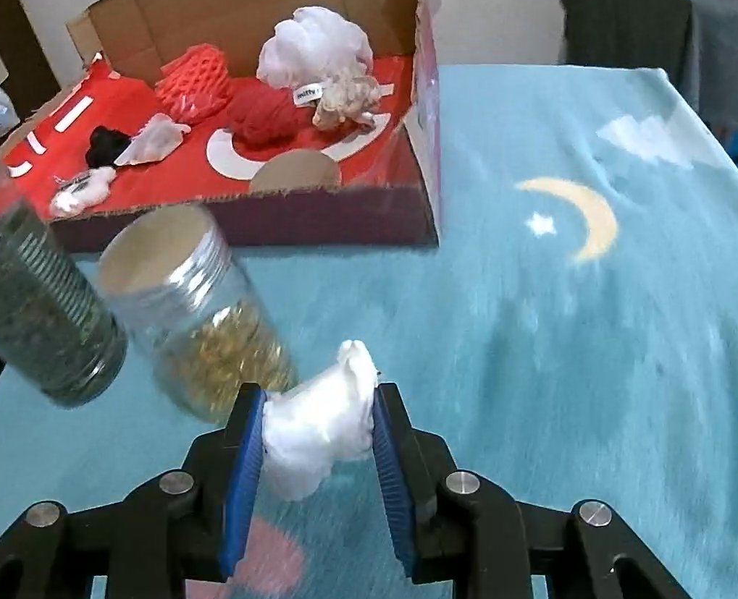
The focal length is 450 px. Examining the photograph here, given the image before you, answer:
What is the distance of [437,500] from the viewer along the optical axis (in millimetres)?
76

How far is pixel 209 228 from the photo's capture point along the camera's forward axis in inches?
4.57

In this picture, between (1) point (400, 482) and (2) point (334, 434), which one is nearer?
(1) point (400, 482)

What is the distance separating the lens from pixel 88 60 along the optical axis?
1.175 feet

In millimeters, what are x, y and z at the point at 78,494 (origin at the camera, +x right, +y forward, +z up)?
(-118, 145, -84)

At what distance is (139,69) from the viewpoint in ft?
1.295

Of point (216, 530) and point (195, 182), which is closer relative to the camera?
point (216, 530)

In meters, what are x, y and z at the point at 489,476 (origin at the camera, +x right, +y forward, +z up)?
(0.041, 0.135, -0.058)

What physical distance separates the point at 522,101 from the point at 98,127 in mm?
342

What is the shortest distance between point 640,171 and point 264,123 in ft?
0.785

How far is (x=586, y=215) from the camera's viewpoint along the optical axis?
0.206m

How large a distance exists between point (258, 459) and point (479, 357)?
3.77 inches

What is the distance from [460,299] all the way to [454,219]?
52 mm

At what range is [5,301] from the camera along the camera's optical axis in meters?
0.129

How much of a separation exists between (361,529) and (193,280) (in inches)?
3.65

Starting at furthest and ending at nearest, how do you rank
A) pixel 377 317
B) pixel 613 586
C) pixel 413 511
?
pixel 377 317 → pixel 413 511 → pixel 613 586

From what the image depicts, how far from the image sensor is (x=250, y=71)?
39.5cm

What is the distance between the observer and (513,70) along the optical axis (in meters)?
0.334

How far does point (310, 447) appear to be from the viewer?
11.0 cm

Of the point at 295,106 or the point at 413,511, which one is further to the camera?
the point at 295,106

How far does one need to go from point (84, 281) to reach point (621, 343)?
22.9 centimetres

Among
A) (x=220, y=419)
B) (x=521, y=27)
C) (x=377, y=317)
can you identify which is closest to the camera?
(x=220, y=419)

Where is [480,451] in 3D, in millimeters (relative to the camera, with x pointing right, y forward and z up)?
(38, 141, -51)
